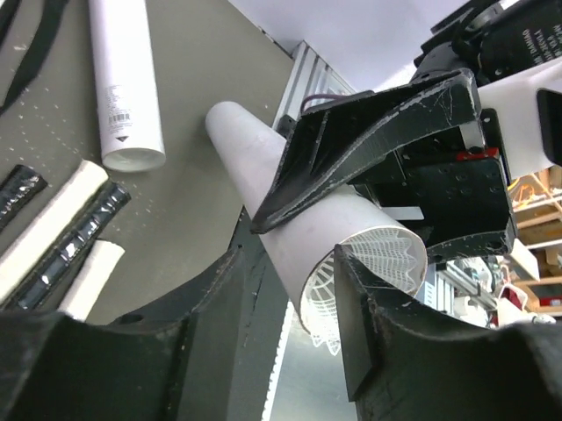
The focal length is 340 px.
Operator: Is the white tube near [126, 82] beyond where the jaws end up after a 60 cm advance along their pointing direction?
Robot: No
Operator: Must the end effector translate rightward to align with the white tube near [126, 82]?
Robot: No
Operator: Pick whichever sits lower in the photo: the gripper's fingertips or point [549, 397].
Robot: Point [549, 397]
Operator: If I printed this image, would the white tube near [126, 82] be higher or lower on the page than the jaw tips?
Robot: Higher
